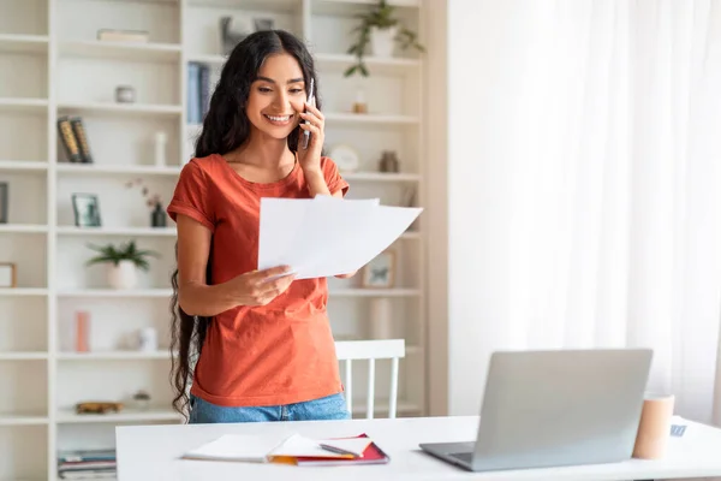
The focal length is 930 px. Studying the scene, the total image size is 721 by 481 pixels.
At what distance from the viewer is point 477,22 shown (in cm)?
393

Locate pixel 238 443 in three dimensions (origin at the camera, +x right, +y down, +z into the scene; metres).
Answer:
(-0.20, 0.34, 1.55)

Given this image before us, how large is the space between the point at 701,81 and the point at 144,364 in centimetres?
262

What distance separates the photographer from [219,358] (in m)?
1.82

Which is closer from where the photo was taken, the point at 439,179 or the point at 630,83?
the point at 630,83

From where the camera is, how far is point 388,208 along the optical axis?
1576mm

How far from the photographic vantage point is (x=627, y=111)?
324 centimetres

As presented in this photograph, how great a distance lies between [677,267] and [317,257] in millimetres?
1716

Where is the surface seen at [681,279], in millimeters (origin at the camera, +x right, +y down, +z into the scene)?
(1024, 124, 2959)

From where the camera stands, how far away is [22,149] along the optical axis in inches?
159

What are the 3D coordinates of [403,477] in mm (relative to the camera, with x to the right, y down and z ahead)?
(64, 354, 1384)

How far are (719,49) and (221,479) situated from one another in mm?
2156

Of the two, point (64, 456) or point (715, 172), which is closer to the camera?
point (715, 172)

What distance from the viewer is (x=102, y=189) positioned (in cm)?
412

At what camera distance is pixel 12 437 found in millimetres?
4059

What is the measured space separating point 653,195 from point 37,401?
8.92 feet

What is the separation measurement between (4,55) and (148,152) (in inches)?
28.7

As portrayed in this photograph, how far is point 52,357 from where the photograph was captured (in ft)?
12.7

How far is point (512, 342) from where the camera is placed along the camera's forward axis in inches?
153

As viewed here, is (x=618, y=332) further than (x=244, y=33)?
No

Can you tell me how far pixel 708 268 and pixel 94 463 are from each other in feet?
8.46
